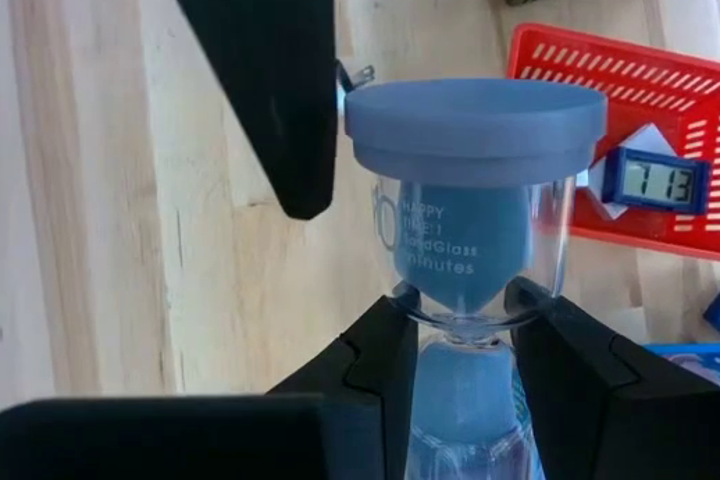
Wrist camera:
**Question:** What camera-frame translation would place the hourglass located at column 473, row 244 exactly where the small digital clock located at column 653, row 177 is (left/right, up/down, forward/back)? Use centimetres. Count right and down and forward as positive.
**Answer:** (13.3, -3.3, 20.8)

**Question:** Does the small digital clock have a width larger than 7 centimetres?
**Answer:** Nope.

